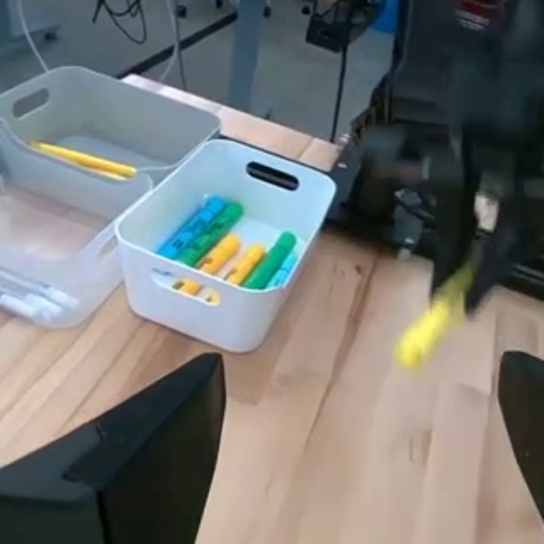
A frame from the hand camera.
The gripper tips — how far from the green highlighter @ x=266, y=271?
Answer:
roughly 411 millimetres
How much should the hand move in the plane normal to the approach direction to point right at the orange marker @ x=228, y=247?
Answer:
left 96 millimetres, down 89 millimetres
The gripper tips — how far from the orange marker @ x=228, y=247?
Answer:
roughly 428 millimetres
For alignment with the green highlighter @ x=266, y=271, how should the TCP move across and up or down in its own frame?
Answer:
left 59 millimetres, down 108 millimetres
